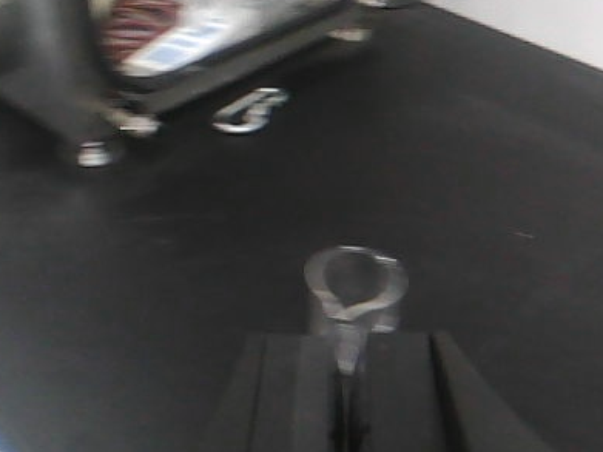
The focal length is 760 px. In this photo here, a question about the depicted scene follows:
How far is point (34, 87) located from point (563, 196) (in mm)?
486

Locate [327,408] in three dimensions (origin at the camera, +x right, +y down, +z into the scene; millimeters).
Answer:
(3, 23, 97)

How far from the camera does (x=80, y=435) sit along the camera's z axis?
48.2 centimetres

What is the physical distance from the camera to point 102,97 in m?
0.654

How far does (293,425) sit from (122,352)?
0.459 metres

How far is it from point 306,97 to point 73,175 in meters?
0.264

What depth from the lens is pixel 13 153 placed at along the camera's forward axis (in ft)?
2.350

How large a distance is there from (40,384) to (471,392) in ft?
1.520

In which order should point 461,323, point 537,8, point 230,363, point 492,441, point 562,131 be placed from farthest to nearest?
point 537,8, point 562,131, point 461,323, point 230,363, point 492,441

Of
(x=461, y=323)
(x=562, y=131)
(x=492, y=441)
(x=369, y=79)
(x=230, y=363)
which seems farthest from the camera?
(x=369, y=79)

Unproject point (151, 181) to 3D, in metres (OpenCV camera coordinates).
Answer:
(-0.133, -0.041, 0.688)

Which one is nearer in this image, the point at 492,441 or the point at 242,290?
the point at 492,441

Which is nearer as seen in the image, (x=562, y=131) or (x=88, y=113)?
(x=88, y=113)

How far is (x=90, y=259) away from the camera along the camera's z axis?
0.604 meters

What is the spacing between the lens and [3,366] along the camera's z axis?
0.523m

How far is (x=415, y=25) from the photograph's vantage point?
0.979 metres

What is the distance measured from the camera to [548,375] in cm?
53.2

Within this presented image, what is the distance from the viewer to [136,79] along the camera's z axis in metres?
0.676

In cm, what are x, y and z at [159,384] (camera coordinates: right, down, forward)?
(-9.2, 10.4, 51.2)

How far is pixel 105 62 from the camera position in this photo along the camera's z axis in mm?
639

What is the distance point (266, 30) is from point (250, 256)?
0.977ft

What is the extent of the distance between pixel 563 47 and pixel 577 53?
0.020 meters

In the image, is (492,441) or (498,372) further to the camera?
(498,372)
